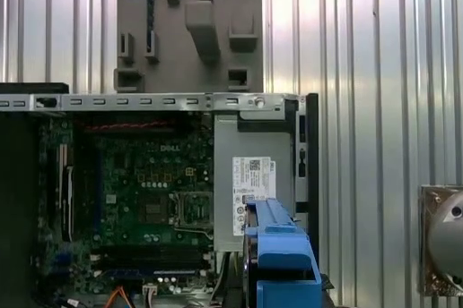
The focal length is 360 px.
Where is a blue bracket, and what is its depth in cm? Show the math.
Pixel: (288, 303)
Opposite edges: (256, 284), (321, 279)
Size in pixels = √((321 - 256)² + (284 - 279)²) = 65 px
Actual size ≈ 2.2 cm
Depth = focal length × actual size / size in pixels = 360 × 2.2 / 65 = 12.2 cm
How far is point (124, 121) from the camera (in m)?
0.35
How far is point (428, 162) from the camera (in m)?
0.52
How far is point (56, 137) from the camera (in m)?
0.49
